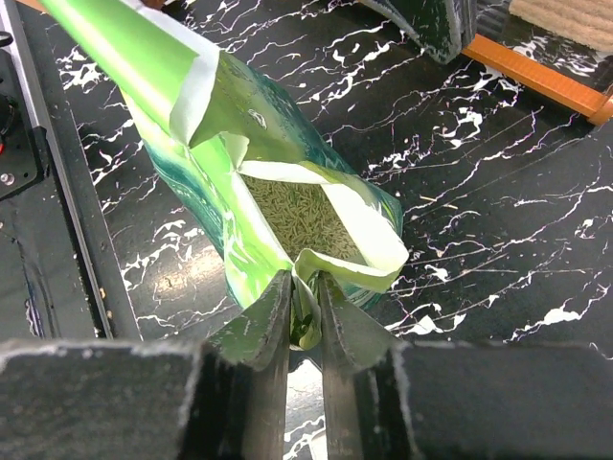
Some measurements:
camera proximity the spot at pixel (x=568, y=338) vs the spot at pixel (x=39, y=42)	the spot at pixel (x=568, y=338)
the spot at pixel (x=137, y=332) camera range	377 mm
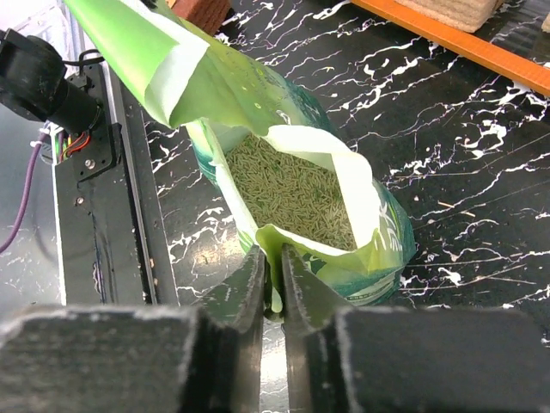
camera proximity the spot at pixel (x=76, y=370) vs the spot at pixel (x=295, y=111)	the spot at pixel (x=76, y=370)
the spot at pixel (x=251, y=399) camera range	74 mm
